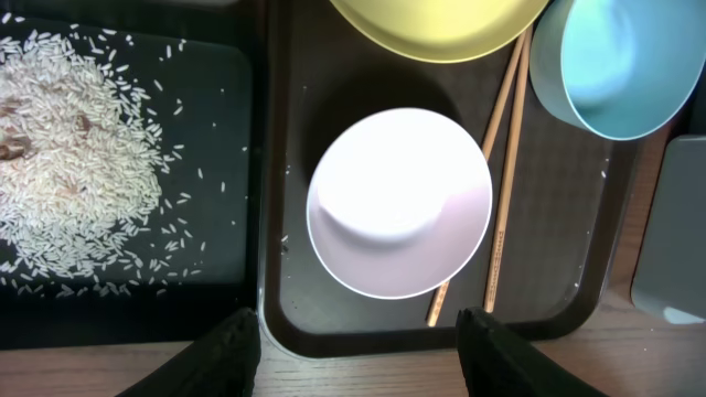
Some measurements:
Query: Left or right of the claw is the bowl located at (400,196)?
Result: Easy: right.
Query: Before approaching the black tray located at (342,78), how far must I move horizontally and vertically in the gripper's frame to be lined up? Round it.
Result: Move the gripper 1 cm left and 4 cm up.
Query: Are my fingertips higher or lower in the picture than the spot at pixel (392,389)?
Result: In the picture, the fingertips appear higher than the spot at pixel (392,389).
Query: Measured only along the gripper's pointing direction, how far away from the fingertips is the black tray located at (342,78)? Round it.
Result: Around 18 cm forward.
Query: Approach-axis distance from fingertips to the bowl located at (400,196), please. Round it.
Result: 17 cm ahead.
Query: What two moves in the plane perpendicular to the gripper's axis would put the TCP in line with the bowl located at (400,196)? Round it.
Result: The alignment correction needed for the bowl located at (400,196) in the gripper's frame is 3 cm right and 4 cm down.
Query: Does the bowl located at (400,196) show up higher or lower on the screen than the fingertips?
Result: The bowl located at (400,196) is higher in the image.
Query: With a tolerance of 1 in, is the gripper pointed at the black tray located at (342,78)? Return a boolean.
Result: false
